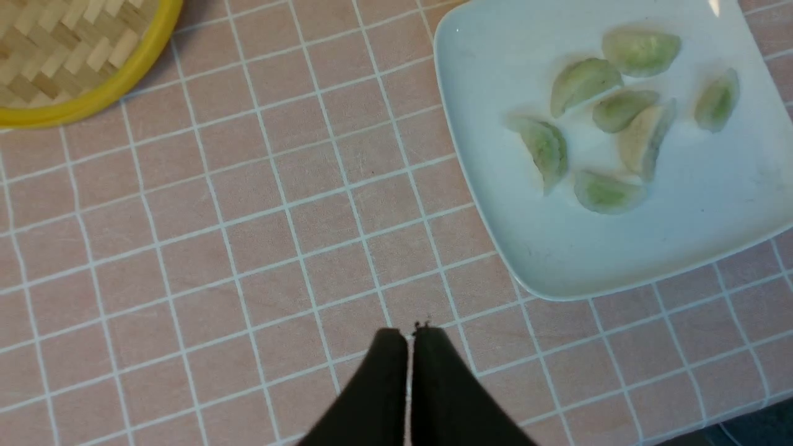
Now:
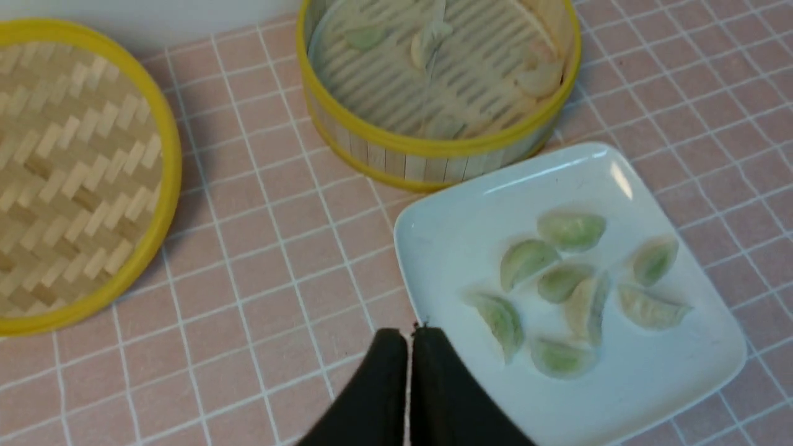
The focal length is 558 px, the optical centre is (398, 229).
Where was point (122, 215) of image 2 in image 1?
[125, 1]
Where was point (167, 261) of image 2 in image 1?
[178, 58]
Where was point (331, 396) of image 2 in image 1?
[354, 215]
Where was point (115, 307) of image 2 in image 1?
[124, 105]
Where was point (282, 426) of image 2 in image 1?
[303, 239]
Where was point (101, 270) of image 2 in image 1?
[106, 62]
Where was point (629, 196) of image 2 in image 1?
[716, 14]
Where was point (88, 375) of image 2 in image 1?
[100, 175]
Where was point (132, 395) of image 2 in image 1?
[147, 197]
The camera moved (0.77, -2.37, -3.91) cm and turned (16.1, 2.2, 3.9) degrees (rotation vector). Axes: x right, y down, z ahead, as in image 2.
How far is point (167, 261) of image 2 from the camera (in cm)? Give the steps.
In image 1: (178, 58)
Lens distortion: small
With the camera's turn undone = (178, 58) rotated by (-16.1, -2.2, -3.9) degrees = (157, 234)
Disparity in y = 234 - 261 = -27 px
Pixels from centre = 234 - 229 = 5 px
Depth = (focal length · move down - pixels from centre · move ahead) / disparity = (558 · (-2.37) - 5 · (-3.91)) / (-27) = (-1322.46 - (-19.55)) / (-27) = -1302.91 / (-27) = 48.3 cm
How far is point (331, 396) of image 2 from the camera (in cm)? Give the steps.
In image 1: (354, 215)
Lens distortion: small
With the camera's turn undone = (354, 215) rotated by (-16.1, -2.2, -3.9) degrees = (335, 379)
Disparity in y = 379 - 396 = -17 px
Pixels from centre = 379 - 229 = 150 px
Depth = (focal length · move down - pixels from centre · move ahead) / disparity = (558 · (-2.37) - 150 · (-3.91)) / (-17) = (-1322.46 - (-586.5)) / (-17) = -735.96 / (-17) = 43.3 cm
